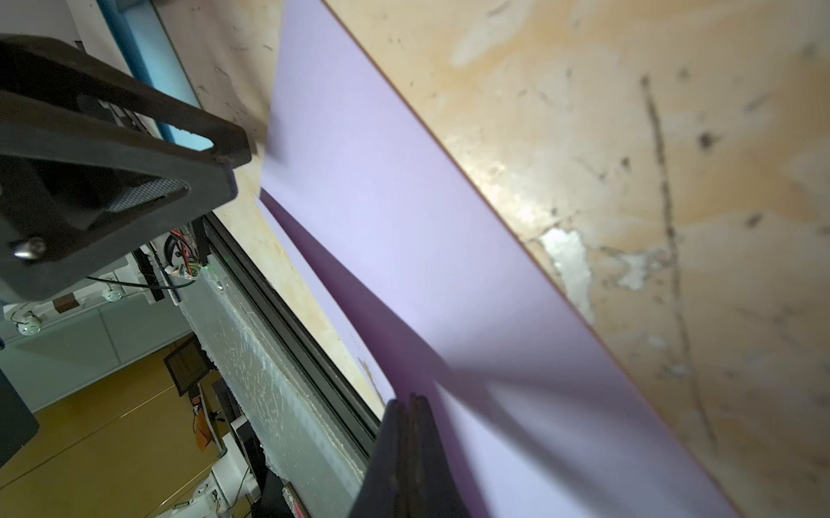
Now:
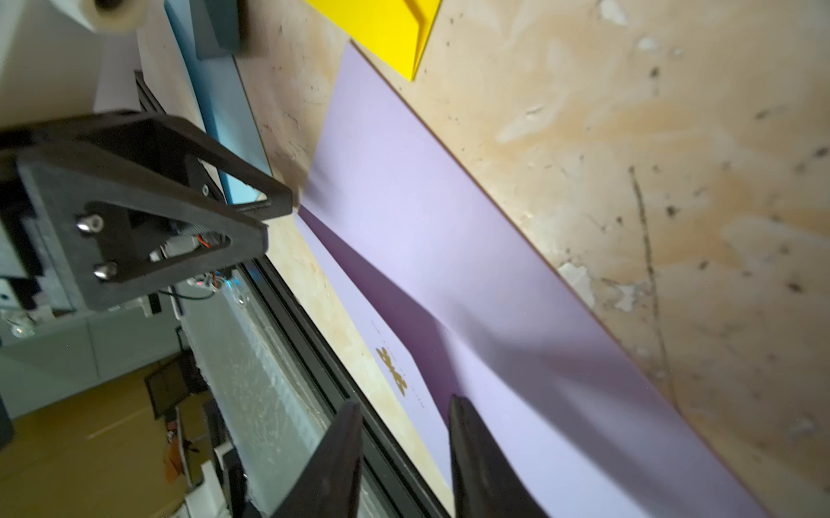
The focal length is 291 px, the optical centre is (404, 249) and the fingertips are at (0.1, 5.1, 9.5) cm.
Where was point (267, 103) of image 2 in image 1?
[196, 55]
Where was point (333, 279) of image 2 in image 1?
[296, 262]
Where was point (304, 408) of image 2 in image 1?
[294, 391]
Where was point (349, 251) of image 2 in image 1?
[304, 233]
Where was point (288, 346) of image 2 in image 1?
[270, 330]
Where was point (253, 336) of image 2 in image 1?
[239, 322]
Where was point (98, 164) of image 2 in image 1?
out of view
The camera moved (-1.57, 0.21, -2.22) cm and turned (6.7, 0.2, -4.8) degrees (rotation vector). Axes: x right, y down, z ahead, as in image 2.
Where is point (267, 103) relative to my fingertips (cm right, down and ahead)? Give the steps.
Same point in image 1: (196, 55)
Lens distortion: small
With the camera's turn undone = (196, 55) rotated by (-6.7, -0.2, 4.8) degrees = (223, 85)
Shift in x = 223 - 267 = -44 px
Pixels from centre = 223 - 404 = -181 px
Depth = (focal length * move right - pixels from centre * move ahead) / shift = (291 * (-1.57) - (-181) * (-2.22)) / (-44) = (-456.87 - 401.82) / (-44) = -858.69 / (-44) = 19.5 cm
Right of the camera: about -9.2 cm
Down from the camera: about -9.1 cm
From the fingertips = (right, down, depth) - fingertips = (-9.2, -9.1, 19.5) - (0.1, 5.1, 9.5) = (-9.3, -14.2, 10.0) cm
Would closing now pinch that exact spot? no
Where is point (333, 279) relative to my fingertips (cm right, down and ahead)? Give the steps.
Same point in image 1: (296, 262)
Lens distortion: small
With the camera's turn undone = (296, 262) rotated by (-6.7, -0.2, 4.8) degrees = (292, 287)
Shift in x = 292 - 333 = -41 px
Pixels from centre = 292 - 404 = -112 px
Depth = (focal length * move right - pixels from centre * move ahead) / shift = (291 * (-1.57) - (-112) * (-2.22)) / (-41) = (-456.87 - 248.64) / (-41) = -705.51 / (-41) = 17.2 cm
Right of the camera = (x - centre x) * depth / focal length = (333 - 404) * 17.2 / 291 = -4.2 cm
Down from the camera = (y - centre y) * depth / focal length = (279 - 249) * 17.2 / 291 = 1.8 cm
From the fingertips = (right, down, depth) - fingertips = (-4.2, 1.8, 17.2) - (0.1, 5.1, 9.5) = (-4.3, -3.3, 7.7) cm
Would closing now pinch that exact spot? no
